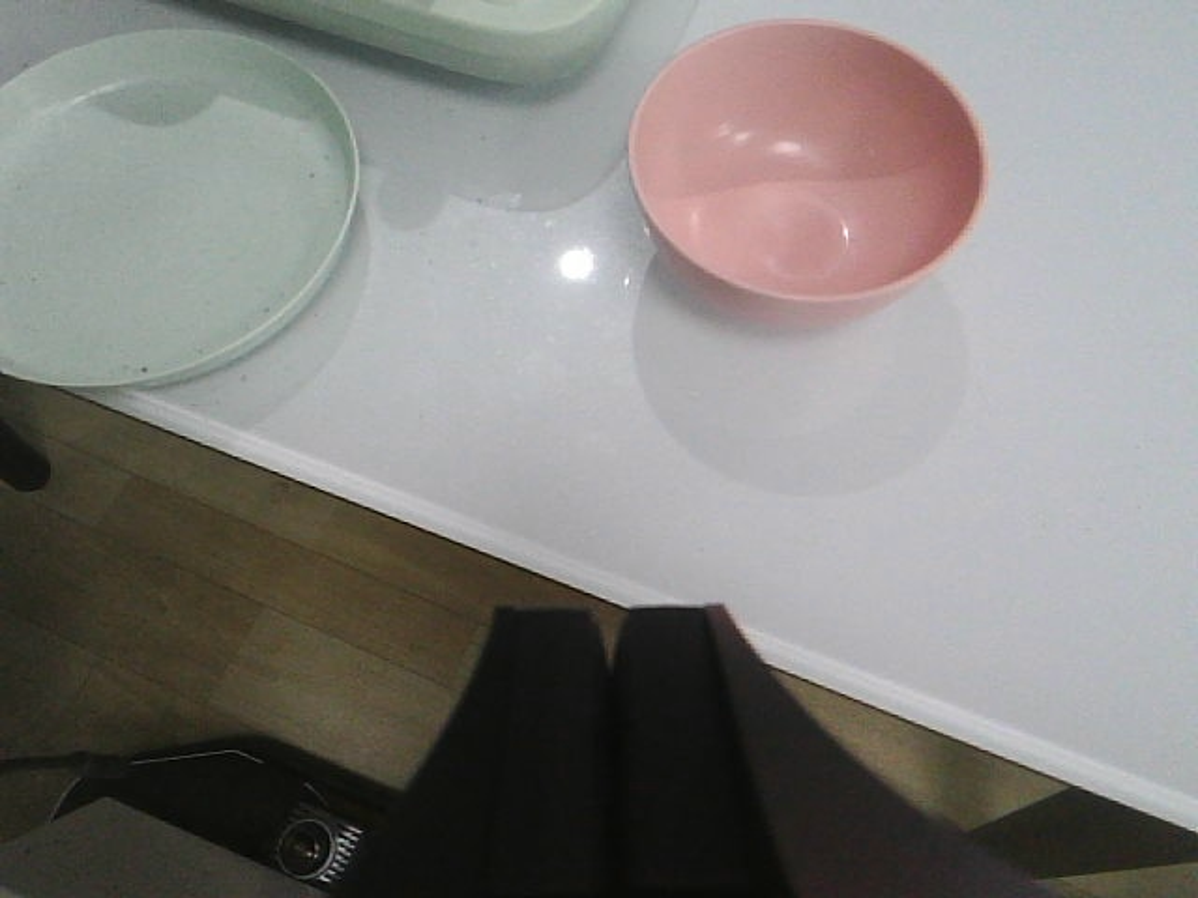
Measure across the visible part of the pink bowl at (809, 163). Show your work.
True size ~ 13.7 cm
Edges: (629, 161), (983, 161)
Size in the image = 983 - 629 = 354 px
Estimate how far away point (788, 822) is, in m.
0.069
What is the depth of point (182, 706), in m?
1.059
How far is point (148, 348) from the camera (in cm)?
37.6
